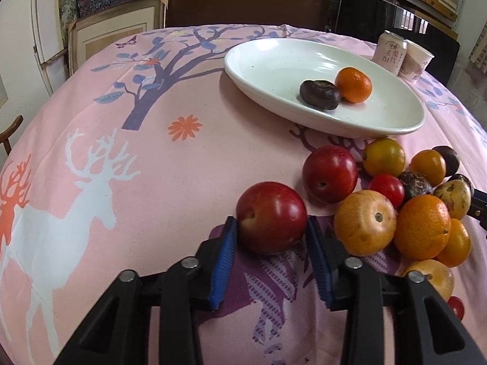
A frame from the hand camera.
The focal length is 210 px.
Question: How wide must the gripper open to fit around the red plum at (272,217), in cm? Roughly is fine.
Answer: I'd put it at 4 cm.

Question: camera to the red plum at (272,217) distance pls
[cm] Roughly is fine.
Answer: About 11 cm from the camera.

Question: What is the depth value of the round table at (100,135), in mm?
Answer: I'd estimate 166 mm.

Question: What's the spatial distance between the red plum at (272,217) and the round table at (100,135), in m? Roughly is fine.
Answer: 0.20 m

